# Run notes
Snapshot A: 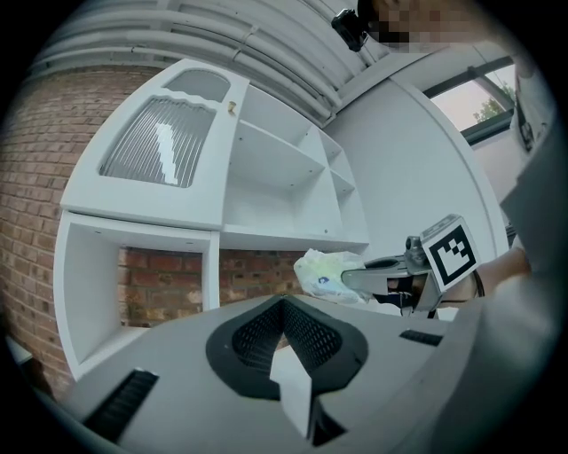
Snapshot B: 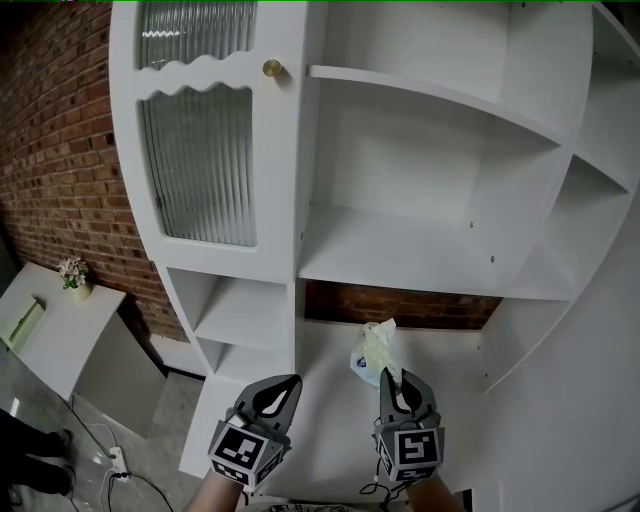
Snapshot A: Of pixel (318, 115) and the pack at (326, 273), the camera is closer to the pack at (326, 273).
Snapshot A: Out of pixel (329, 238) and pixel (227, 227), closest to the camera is pixel (227, 227).
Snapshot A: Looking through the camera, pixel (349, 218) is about 722 mm away.
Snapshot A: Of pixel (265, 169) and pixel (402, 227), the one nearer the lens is pixel (265, 169).
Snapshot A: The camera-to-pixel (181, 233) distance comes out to 180 mm.
